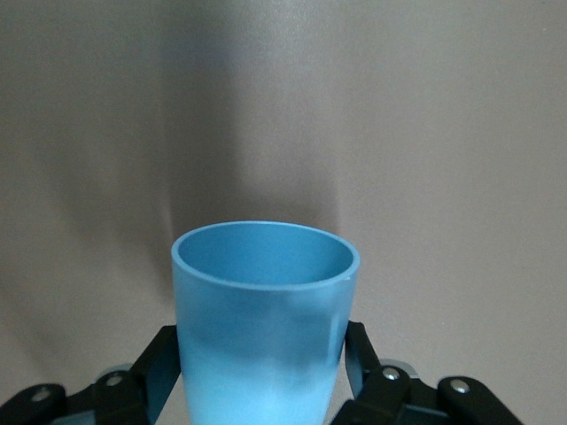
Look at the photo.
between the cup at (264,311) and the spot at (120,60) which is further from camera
the spot at (120,60)
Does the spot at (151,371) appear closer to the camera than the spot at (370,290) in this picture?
yes
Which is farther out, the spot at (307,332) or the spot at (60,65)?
the spot at (60,65)
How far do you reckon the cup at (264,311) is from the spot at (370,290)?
9.5 centimeters
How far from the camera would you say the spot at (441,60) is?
18.7 centimeters
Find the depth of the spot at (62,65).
16.8 centimeters
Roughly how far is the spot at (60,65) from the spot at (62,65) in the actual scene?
0.1 centimeters
